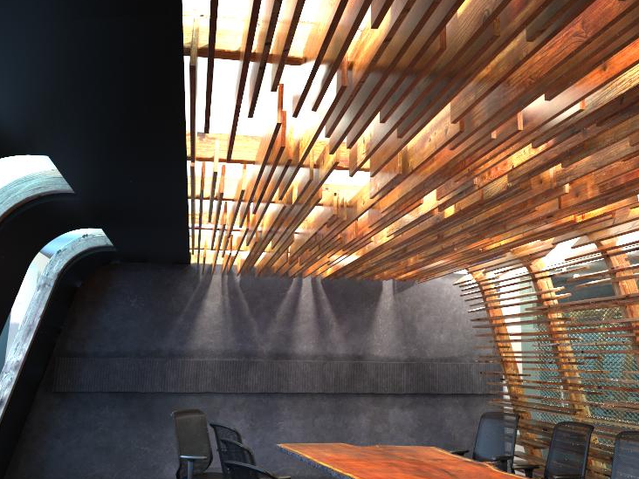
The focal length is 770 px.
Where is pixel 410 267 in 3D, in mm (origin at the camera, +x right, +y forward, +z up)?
(1185, 9962, -355)

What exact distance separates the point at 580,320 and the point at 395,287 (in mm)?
2875

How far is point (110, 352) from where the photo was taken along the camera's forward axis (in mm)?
10986

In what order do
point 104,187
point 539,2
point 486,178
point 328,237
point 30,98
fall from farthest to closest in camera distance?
1. point 328,237
2. point 104,187
3. point 486,178
4. point 30,98
5. point 539,2

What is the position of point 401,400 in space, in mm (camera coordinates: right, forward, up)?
(1223, 11529, -2344)

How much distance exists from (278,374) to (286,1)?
29.4 feet

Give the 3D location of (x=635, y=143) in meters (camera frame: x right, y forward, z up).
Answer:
(1.65, 3.90, 0.50)

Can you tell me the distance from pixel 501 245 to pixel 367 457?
2.55 m

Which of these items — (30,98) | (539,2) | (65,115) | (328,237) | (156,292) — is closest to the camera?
(539,2)

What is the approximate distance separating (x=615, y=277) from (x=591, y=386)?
1.23 meters

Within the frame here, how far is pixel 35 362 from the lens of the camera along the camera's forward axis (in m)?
9.87

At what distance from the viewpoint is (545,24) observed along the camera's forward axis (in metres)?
2.49

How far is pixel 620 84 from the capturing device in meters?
3.15

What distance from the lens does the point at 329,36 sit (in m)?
2.67

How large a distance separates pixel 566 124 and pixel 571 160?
737 millimetres

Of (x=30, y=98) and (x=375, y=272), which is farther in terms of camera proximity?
(x=375, y=272)

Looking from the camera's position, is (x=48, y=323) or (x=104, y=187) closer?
(x=104, y=187)

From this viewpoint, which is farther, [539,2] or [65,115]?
[65,115]

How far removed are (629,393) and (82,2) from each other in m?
7.94

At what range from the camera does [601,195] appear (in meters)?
5.20

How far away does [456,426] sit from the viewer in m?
11.6

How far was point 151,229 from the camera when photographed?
25.9ft

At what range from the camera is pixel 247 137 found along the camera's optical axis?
522 cm
